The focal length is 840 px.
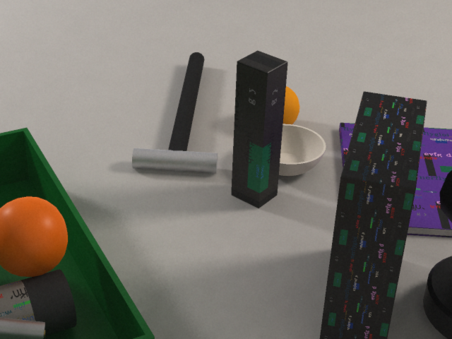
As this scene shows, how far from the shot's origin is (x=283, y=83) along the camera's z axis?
38.10 inches

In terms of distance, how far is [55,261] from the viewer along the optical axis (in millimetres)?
816

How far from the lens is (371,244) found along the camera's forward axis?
75.9 centimetres

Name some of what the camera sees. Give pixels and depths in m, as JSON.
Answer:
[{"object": "hammer", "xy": [181, 133], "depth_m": 1.132}]

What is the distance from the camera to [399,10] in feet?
5.182

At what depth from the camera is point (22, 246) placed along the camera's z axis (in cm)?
79.1

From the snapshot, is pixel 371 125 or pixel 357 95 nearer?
pixel 371 125

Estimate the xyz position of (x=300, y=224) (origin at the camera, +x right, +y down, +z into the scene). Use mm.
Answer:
(90, 67, 1011)

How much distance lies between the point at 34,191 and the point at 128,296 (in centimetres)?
31.3

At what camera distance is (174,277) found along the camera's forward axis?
0.923m

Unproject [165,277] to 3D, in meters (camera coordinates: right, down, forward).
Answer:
(-0.067, 0.119, 0.923)

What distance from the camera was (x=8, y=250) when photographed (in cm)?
79.4

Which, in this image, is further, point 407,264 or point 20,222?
point 407,264

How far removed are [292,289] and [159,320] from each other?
15.0cm

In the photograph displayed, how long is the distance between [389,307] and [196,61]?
0.637 meters

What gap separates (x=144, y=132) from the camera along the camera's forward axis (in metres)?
1.180

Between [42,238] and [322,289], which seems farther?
[322,289]

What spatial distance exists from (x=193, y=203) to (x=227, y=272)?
0.453 feet
